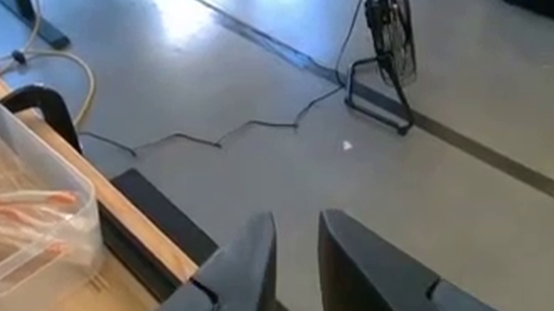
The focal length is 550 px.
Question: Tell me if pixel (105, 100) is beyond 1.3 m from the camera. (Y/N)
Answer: Y

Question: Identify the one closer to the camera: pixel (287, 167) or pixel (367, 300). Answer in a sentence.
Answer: The nearer to the camera, of pixel (287, 167) and pixel (367, 300), is pixel (367, 300).

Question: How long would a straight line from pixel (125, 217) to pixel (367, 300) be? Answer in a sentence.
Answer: From pixel (125, 217) to pixel (367, 300) it is 0.43 m.

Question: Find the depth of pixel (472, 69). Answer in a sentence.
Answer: Judging by eye, pixel (472, 69) is 2.23 m from the camera.

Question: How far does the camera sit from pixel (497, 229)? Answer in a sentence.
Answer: Relative to the camera, pixel (497, 229) sits at a depth of 1.60 m.

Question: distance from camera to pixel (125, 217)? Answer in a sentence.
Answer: Measured from the camera, pixel (125, 217) is 0.48 m away.

